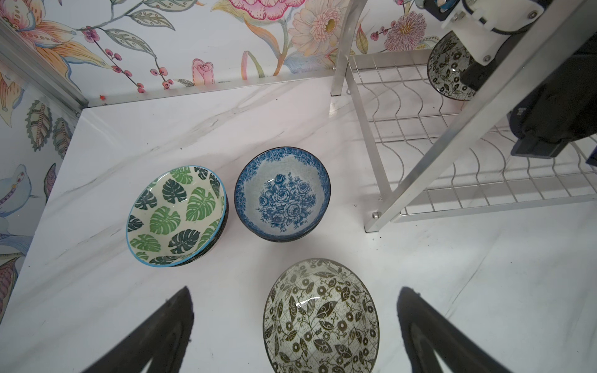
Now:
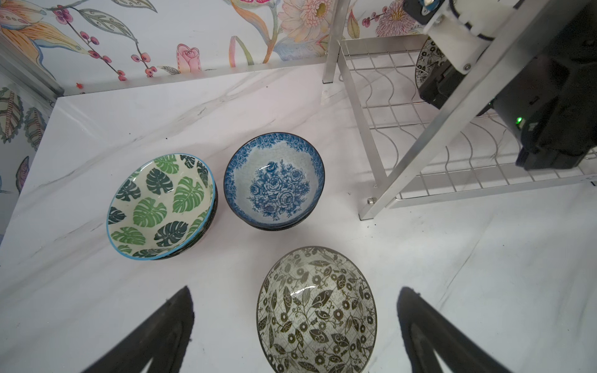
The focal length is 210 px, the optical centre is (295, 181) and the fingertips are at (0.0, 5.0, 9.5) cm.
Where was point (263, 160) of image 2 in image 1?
[272, 172]
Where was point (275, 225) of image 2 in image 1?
[282, 237]
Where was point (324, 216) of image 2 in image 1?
[330, 229]
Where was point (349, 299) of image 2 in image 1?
[353, 311]
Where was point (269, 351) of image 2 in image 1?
[274, 359]
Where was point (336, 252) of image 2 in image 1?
[341, 265]
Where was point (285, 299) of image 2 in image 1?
[291, 308]
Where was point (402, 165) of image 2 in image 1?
[410, 178]
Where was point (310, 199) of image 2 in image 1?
[316, 212]
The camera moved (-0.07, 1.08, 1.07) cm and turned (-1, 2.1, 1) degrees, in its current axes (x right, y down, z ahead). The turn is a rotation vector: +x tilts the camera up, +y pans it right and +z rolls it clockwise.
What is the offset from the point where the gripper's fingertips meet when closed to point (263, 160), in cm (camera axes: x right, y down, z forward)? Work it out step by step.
Same point in image 1: (272, 172)
Lens distortion: small
Corrected for the turn = (272, 172) rotated by (1, -2.1, -1) degrees = (264, 169)
Shift in y = 169 - 160 = 9 px, too small to triangulate
Depth ≈ 28.4 cm
Right of the camera ≈ -4.4 cm
Down from the camera ≈ -2.7 cm
Offset = (right, down, depth) - fingertips = (-4.4, -2.7, 28.4) - (0.0, 5.0, 9.5) = (-4.4, -7.7, 18.9) cm
Between the fingers? no
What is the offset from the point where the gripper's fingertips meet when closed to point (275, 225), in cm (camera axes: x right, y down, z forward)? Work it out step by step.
Same point in image 1: (282, 237)
Lens distortion: small
Corrected for the turn = (282, 237) rotated by (1, -2.1, -1) degrees = (275, 234)
Shift in y = 234 - 225 = 9 px, too small to triangulate
Depth ≈ 22.0 cm
Right of the camera ≈ -2.1 cm
Down from the camera ≈ 4.3 cm
Offset = (right, down, depth) - fingertips = (-2.1, 4.3, 22.0) - (0.0, 5.0, 9.5) = (-2.1, -0.7, 12.5) cm
Between the fingers? no
